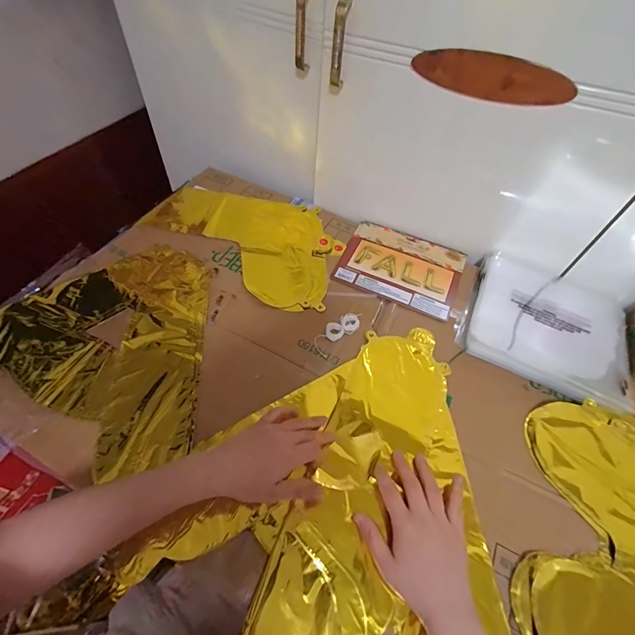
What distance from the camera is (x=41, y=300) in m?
0.537

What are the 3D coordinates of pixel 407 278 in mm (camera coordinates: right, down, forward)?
(151, -68, 604)

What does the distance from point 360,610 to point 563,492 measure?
266 millimetres

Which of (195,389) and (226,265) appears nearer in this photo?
(195,389)

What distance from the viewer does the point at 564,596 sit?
1.253ft

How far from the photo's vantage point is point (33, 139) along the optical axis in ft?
2.702

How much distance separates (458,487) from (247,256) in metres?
0.452

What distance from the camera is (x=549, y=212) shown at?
0.579 metres

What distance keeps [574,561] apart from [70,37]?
1278 mm

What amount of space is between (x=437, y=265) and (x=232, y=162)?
0.536 metres

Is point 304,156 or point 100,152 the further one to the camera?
point 100,152

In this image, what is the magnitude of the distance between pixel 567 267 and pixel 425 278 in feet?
0.758

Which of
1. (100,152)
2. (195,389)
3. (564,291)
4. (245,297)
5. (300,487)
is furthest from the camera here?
(100,152)

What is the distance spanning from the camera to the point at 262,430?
40.7 cm

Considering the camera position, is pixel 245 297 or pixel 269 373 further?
pixel 245 297

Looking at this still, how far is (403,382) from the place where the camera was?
489mm

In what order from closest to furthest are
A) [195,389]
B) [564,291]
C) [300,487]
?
[300,487] → [195,389] → [564,291]

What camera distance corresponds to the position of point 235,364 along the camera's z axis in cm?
49.2

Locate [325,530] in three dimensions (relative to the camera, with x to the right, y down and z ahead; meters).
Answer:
(0.008, 0.229, 0.398)

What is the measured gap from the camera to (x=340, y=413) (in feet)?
1.523

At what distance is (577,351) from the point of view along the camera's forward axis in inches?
25.54

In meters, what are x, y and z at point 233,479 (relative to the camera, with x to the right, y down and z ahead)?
(-0.083, 0.158, 0.356)

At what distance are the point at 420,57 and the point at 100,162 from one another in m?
0.780
